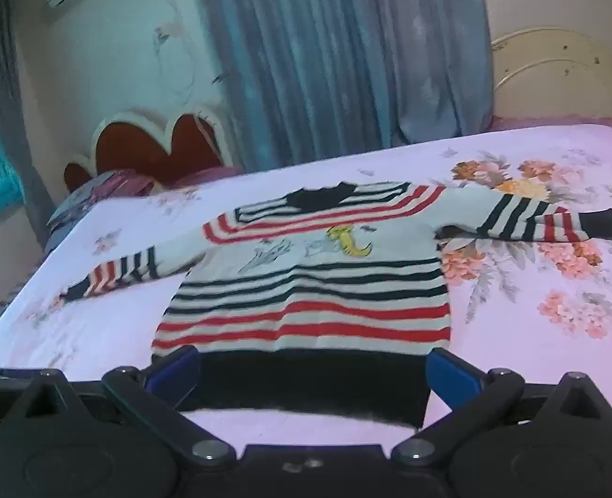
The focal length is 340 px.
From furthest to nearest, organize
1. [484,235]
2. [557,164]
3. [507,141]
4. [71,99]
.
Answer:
[71,99] → [507,141] → [557,164] → [484,235]

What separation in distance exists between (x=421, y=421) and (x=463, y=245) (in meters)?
0.313

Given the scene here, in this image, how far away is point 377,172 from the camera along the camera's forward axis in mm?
824

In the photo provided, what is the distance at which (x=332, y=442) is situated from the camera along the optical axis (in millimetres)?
298

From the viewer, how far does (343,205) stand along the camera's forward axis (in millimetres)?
712

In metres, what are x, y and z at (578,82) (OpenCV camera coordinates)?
(1.693, -1.087, 1.498)

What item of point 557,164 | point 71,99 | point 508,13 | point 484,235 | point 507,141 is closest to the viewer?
point 484,235

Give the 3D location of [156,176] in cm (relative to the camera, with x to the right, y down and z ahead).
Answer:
(-101.5, -49.9, 218.3)

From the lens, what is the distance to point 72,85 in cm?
194.0

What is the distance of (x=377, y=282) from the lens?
0.482m

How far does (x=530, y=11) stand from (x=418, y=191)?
1.809 metres

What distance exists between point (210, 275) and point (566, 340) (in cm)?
56.0

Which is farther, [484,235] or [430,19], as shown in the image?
[430,19]

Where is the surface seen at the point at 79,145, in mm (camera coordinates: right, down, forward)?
(-1723, -808, 2166)

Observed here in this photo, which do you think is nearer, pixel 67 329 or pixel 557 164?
pixel 67 329

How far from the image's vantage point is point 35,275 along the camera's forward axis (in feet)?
2.690

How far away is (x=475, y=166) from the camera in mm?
738

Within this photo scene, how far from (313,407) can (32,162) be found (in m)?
2.736

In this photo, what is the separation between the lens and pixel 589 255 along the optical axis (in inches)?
15.85

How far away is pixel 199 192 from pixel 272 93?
1.128 metres

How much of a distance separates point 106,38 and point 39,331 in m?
2.151

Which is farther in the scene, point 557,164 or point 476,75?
point 476,75

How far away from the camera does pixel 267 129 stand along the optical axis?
1.932 metres
